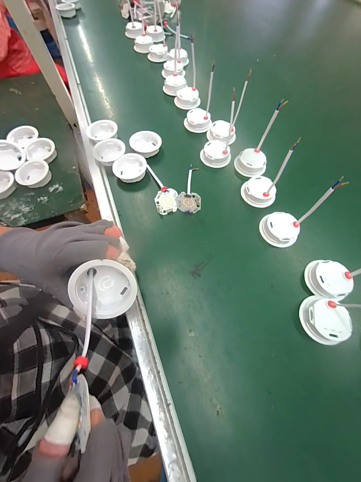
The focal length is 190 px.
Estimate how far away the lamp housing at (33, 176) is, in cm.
43.6
